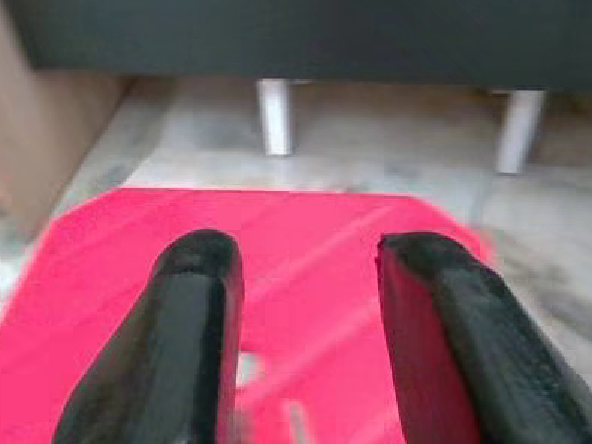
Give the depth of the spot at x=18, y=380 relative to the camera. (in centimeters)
about 28.4 cm
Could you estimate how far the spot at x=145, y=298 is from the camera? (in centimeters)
about 7.3 cm
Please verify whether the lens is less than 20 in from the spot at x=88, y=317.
yes
